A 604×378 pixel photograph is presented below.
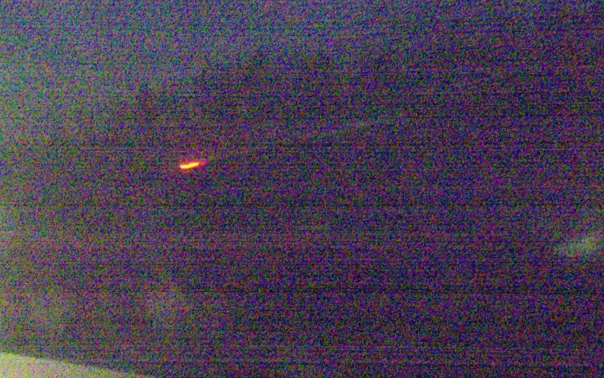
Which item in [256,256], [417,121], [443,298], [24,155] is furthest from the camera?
[24,155]

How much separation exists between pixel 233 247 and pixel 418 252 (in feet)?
4.75

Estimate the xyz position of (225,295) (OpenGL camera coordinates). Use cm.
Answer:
(-49, -66, -465)

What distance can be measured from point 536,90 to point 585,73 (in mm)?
2089

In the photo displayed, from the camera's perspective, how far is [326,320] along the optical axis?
406 cm

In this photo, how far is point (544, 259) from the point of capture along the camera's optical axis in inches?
162

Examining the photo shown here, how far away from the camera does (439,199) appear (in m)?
28.3

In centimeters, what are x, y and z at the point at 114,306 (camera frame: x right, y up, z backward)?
(-131, -80, -503)

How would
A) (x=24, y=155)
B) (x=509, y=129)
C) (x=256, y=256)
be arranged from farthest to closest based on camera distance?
1. (x=24, y=155)
2. (x=509, y=129)
3. (x=256, y=256)

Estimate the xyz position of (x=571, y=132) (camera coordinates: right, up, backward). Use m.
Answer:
(9.64, 1.93, -28.83)

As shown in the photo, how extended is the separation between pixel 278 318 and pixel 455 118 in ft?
103

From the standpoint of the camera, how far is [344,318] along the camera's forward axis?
4.01m

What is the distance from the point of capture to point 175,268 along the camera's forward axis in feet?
17.2

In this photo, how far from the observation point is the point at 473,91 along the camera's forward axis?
1405 inches

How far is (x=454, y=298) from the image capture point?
12.9 ft

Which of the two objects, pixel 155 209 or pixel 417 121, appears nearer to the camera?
pixel 155 209

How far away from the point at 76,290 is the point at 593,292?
350 cm

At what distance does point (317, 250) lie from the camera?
16.2ft

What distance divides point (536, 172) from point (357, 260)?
2406 cm

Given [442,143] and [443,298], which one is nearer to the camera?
[443,298]

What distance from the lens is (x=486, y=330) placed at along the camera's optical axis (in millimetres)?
3594

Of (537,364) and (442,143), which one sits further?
(442,143)

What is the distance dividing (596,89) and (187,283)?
29.0 m
